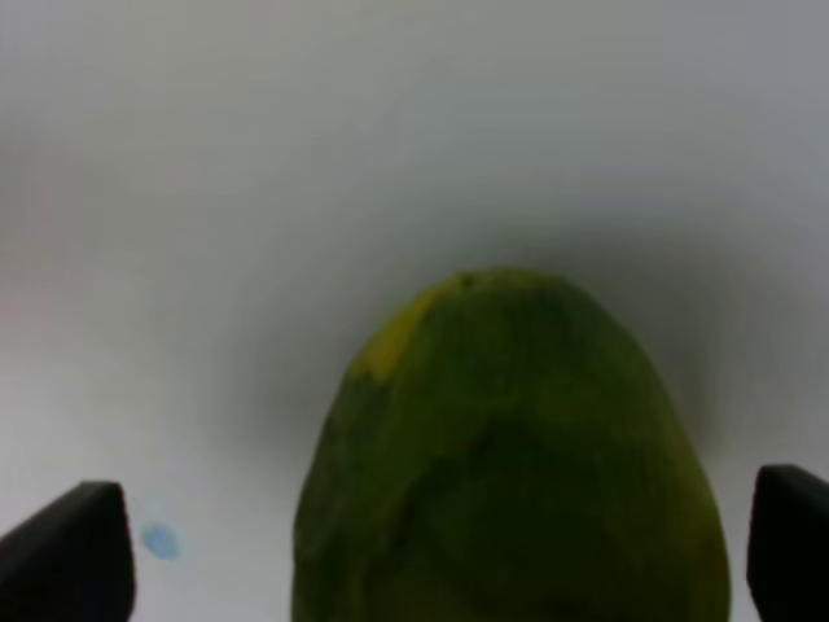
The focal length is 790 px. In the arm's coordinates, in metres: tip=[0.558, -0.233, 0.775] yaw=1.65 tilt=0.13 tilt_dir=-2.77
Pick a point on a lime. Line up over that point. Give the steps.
Lime: at (505, 452)
Spot straight below the gripper: (434, 509)
Gap right in the picture ≈ 0.008 m
Gap up in the picture ≈ 0.016 m
Picture right, in the arm's axes = (cos(yaw), sin(yaw)) = (cos(1.65), sin(1.65)) = (-0.079, 0.997)
Picture up, in the arm's axes = (-sin(yaw), cos(yaw)) = (-0.997, -0.079)
Move = gap right * picture right + gap up * picture up = 0.008 * (-0.079, 0.997) + 0.016 * (-0.997, -0.079) = (-0.017, 0.007) m
Goal = tip + move = (0.558, -0.233) + (-0.017, 0.007) = (0.541, -0.226) m
Distance to move = sqrt((-0.017)^2 + 0.007^2) = 0.018 m
Lined up to begin with (within 0.02 m)? 0.018 < 0.02, so yes
